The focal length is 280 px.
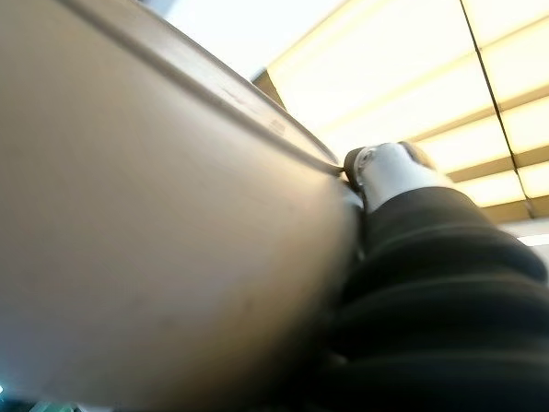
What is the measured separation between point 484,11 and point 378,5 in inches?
8.91

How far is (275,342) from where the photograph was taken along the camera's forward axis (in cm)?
6.5

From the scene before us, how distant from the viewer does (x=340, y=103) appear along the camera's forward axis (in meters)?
0.875

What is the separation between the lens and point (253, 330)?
63 mm

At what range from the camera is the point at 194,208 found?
6.2 cm

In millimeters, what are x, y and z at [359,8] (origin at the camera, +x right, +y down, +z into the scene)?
(212, -493, 723)

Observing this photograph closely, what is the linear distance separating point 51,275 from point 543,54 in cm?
91.9

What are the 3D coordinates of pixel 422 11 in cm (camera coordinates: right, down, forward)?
(33.9, -44.8, 67.1)

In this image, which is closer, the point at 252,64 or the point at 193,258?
the point at 193,258

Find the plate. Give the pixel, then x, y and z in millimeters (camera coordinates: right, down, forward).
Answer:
(132, 219), at (-28, 3, 54)

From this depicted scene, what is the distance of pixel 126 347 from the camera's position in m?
0.052

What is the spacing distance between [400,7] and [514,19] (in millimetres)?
237

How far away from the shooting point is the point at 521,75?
667mm

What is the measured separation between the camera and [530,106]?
2.284 feet

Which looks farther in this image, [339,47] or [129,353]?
[339,47]

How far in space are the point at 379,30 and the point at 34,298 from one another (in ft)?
2.878

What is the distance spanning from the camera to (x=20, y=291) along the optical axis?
0.045 metres
